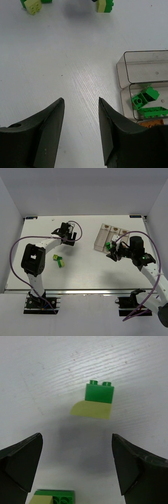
How far is the orange lego at pixel 151,122 beyond where the jaws currently end, along the gripper axis?
Options: 5.1 cm | 8.3 cm
5.1 cm
Does the orange lego at pixel 151,122 appear on the right-hand side relative to the gripper?
Options: No | Yes
Yes
